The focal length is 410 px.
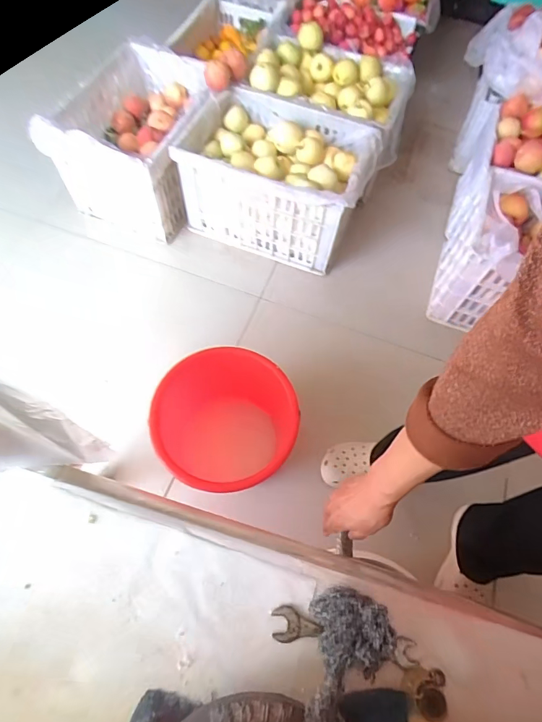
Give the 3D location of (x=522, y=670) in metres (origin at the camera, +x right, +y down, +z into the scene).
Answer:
(0.277, 0.341, 0.448)

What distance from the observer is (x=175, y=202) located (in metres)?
1.28

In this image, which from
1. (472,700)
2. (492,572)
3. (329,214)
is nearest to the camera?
(472,700)

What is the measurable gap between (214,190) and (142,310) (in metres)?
0.46

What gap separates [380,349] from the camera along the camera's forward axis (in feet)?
4.08

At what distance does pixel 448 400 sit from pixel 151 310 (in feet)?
3.87

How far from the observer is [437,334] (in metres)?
1.39

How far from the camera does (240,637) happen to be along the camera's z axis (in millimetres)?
446

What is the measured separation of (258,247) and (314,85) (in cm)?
53.6

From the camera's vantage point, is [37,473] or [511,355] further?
[37,473]

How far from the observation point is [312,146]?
1177 mm

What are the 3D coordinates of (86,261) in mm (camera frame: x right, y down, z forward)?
(-587, -319, 1298)

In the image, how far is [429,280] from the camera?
4.720 feet

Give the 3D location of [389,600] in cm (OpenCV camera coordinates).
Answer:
(13.7, 27.8, 47.2)

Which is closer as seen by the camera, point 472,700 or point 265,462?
point 472,700

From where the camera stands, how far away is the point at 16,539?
48.4 centimetres

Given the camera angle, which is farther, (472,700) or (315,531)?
(315,531)

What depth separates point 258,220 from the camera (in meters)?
1.18

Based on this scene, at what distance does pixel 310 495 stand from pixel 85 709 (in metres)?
0.75

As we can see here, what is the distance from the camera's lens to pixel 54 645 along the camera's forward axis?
0.44 metres

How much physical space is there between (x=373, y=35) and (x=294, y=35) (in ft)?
1.00

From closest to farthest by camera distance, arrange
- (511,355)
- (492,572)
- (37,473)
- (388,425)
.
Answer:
(511,355)
(37,473)
(492,572)
(388,425)

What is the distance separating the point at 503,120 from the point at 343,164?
0.57 metres
